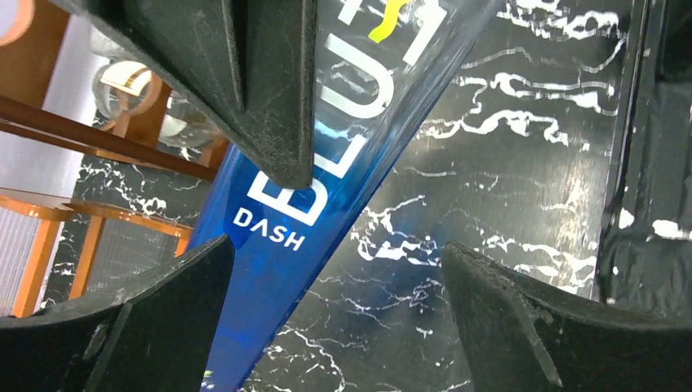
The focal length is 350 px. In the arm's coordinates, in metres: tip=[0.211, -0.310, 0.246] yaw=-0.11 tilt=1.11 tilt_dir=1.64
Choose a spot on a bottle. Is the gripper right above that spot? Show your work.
Bottle: pixel (277, 269)
Where the gripper would land: (333, 241)
Error right in the image ≈ -0.027 m
Error up in the image ≈ -0.012 m
Image right, in the arm's axes = (cos(yaw), sin(yaw)) = (cos(-0.11), sin(-0.11)) = (0.994, -0.110)
Image up, in the arm's axes = (-sin(yaw), cos(yaw)) = (0.110, 0.994)
Move = error right × image right + error up × image up = -0.027 × (0.994, -0.110) + (-0.012) × (0.110, 0.994) = (-0.028, -0.009) m
New position = tip + move = (0.211, -0.310) + (-0.028, -0.009) = (0.183, -0.319) m
Distance to move = √((-0.028)² + (-0.009)²) = 0.029 m
Lined up (within 0.02 m)? 0.029 ≥ 0.02, so no
